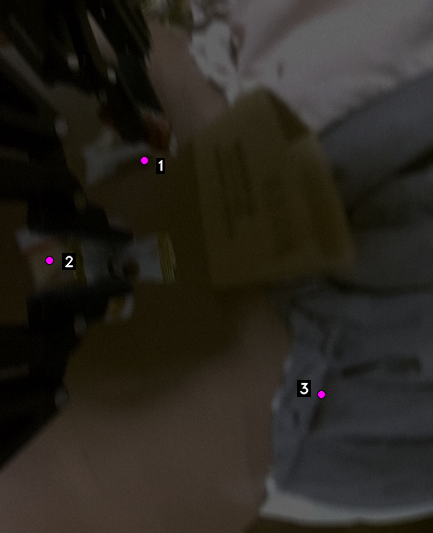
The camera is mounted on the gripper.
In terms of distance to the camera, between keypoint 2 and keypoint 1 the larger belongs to keypoint 1.
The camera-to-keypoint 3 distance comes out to 36 cm.
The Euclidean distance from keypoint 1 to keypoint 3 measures 46 cm.
